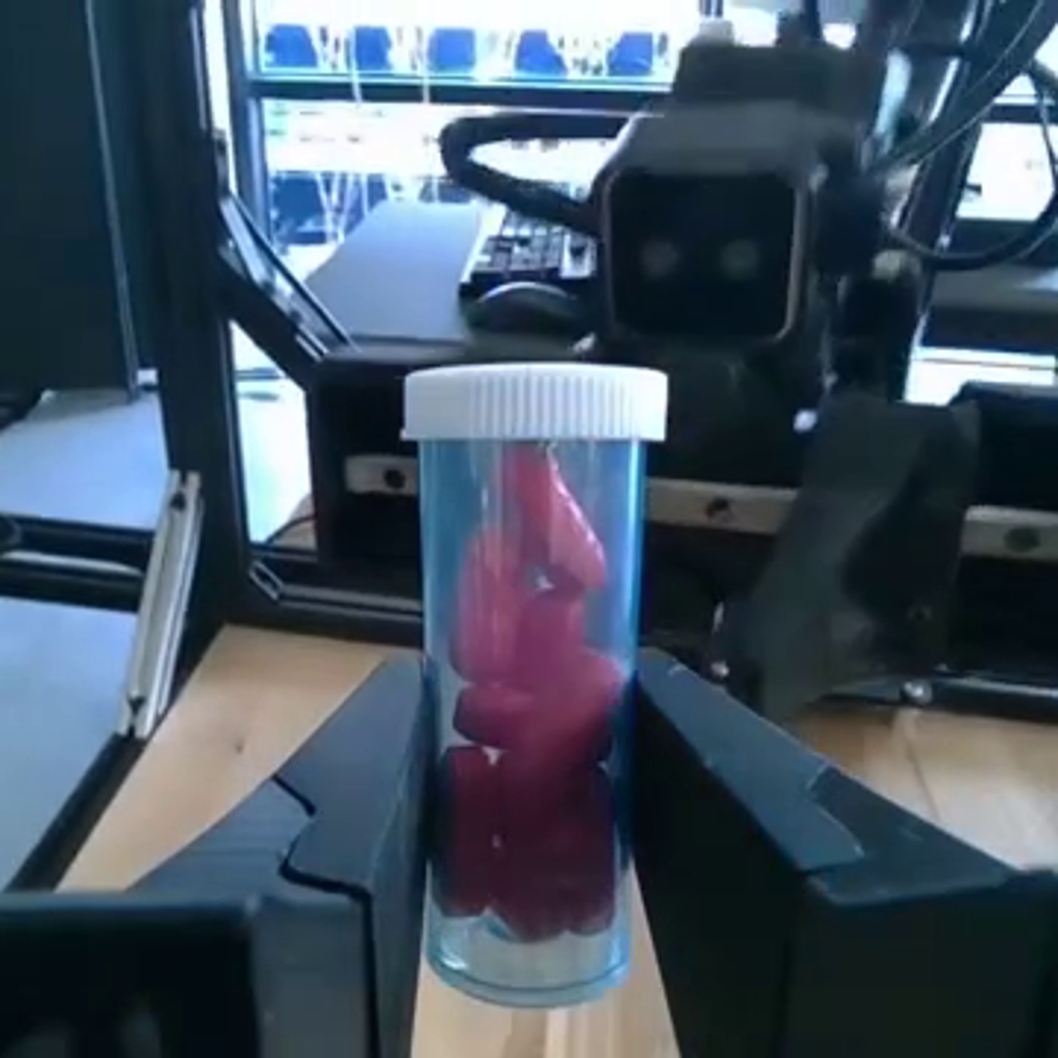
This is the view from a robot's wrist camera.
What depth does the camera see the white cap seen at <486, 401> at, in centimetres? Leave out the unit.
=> 9.1
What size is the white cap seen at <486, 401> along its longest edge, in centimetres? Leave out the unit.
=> 2.6
